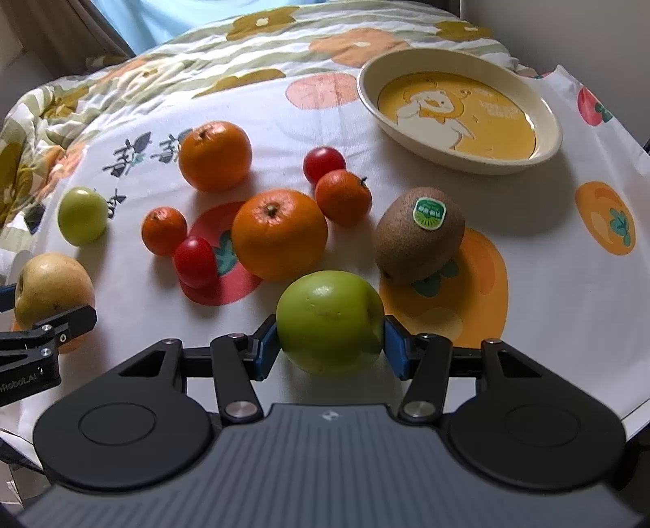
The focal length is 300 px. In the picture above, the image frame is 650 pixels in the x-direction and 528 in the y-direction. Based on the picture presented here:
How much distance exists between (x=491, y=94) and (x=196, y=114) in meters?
0.34

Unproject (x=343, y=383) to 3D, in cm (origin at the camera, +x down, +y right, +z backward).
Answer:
(7.5, 0.8, -16.0)

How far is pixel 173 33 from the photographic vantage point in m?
1.12

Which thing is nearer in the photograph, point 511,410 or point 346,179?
point 511,410

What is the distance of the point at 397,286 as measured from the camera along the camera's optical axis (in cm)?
18.6

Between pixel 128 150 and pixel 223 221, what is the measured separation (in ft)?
0.66

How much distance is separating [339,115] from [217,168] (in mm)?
133

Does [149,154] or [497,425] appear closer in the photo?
[497,425]

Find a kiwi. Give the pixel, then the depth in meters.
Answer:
(419, 233), 0.163 meters

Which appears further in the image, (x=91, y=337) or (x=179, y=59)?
(x=179, y=59)

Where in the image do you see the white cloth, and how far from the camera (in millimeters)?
[569, 284], 171 millimeters

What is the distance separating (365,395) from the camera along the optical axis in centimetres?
15.5

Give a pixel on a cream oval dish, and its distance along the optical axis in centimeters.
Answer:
(549, 154), 18.5 centimeters

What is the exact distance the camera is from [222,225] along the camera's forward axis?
8.72 inches

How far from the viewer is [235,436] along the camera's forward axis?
0.05m

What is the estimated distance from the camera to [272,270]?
17.2 centimetres

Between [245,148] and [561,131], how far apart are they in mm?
280

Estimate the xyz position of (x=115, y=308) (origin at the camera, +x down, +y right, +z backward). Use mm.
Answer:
(46, -169, -194)

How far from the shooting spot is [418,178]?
0.744 feet

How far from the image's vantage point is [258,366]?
95 millimetres

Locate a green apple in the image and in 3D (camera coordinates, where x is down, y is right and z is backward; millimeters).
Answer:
(330,321), at (27, 1, -114)
